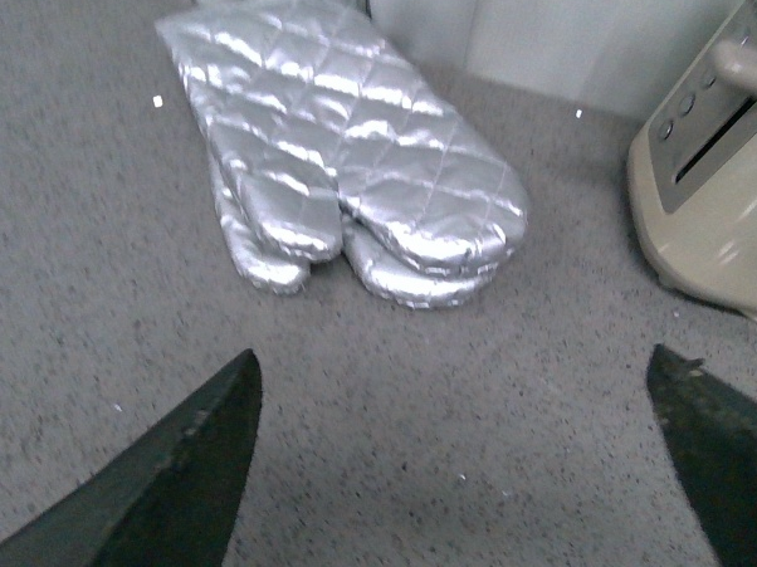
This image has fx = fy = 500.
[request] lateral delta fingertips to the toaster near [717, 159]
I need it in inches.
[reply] 6.3 in right
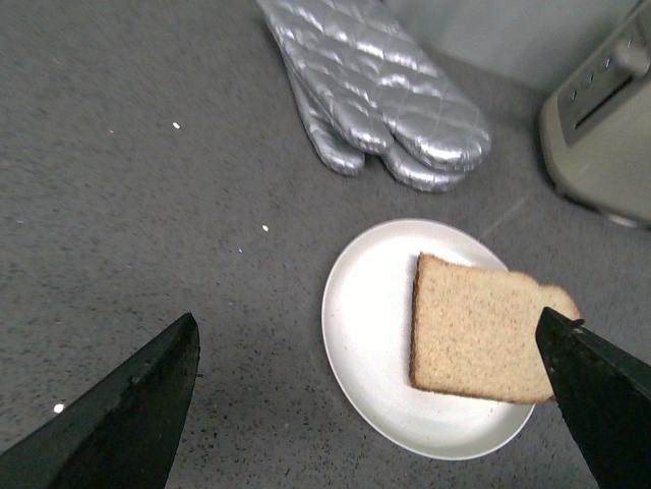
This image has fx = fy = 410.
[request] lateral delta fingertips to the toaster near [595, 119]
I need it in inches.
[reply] 9.8 in right
